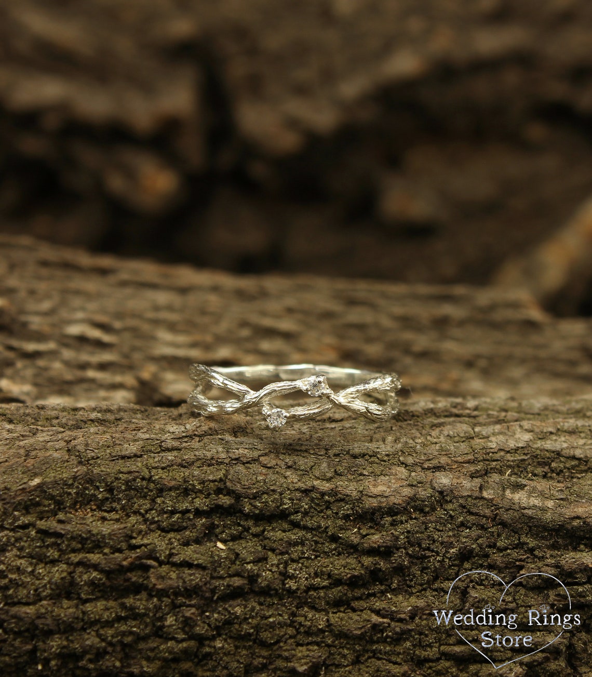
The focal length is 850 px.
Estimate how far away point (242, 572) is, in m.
0.068
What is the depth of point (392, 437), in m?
0.080
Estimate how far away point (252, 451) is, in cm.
7.5
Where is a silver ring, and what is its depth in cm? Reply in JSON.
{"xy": [291, 384], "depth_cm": 8.0}
